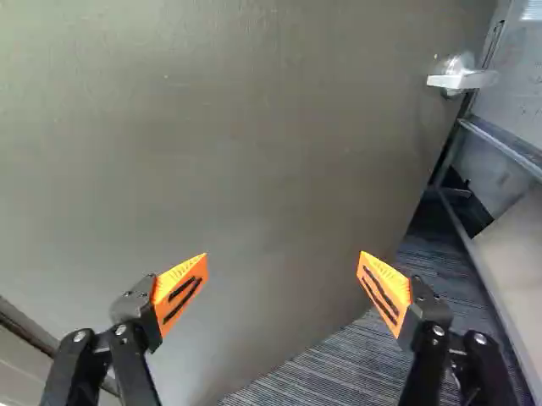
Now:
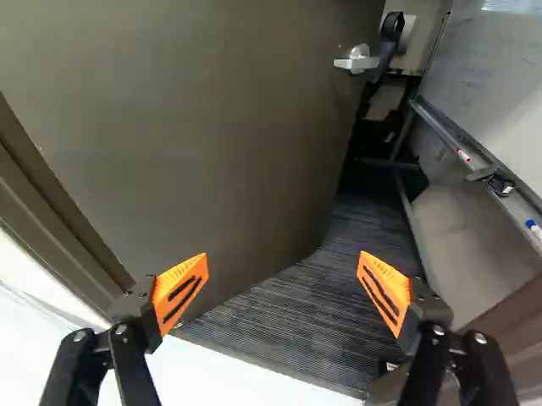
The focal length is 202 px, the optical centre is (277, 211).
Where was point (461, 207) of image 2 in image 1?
out of view
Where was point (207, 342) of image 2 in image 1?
out of view
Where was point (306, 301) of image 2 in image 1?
[353, 386]
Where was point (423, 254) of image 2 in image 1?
[506, 315]
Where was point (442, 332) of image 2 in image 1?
on the gripper
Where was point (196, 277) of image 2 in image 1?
on the gripper
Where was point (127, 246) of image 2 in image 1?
hidden
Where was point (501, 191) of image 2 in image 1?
out of view
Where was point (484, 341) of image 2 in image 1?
on the gripper
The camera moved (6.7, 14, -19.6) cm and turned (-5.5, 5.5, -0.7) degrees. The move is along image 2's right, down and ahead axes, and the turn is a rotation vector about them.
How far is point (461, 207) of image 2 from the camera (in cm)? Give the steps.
Match in image 1: out of view, so can't triangulate
Estimated depth: about 110.2 cm
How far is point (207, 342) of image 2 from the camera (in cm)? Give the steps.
Match in image 1: out of view, so can't triangulate
Estimated depth: about 92.8 cm
